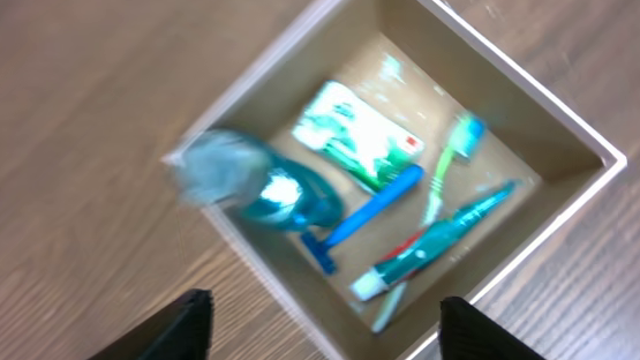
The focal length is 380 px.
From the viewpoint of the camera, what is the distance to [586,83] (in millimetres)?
288

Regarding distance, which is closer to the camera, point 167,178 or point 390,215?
point 390,215

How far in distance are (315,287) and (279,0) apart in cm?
25.9

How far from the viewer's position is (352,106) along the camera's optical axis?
0.963ft

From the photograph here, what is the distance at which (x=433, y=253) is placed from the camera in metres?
0.273

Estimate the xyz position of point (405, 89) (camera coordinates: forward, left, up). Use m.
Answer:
(0.315, -0.072, 0.076)

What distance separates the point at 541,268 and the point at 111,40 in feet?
1.462

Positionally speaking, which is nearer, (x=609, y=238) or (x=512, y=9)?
(x=609, y=238)

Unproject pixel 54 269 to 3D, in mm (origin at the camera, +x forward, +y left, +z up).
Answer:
(366, 259, -87)

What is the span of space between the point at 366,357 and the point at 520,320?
0.430 feet

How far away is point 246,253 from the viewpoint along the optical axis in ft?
0.731

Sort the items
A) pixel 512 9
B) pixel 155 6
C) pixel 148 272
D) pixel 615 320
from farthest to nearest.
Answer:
pixel 155 6, pixel 148 272, pixel 512 9, pixel 615 320

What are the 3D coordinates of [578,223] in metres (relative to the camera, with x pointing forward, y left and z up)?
(0.280, -0.197, -0.033)

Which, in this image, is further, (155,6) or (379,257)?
(155,6)

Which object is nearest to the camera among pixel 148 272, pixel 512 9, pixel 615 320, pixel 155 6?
pixel 615 320

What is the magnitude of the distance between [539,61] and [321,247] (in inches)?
9.06

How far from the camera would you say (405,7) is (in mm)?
245

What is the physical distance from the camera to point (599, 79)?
0.287 metres

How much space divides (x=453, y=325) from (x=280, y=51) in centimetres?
19.7

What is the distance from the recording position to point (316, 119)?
0.975 feet

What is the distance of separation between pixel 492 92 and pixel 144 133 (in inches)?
12.06

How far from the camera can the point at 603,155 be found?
0.650 ft

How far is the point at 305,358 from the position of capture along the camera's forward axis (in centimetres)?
31.1
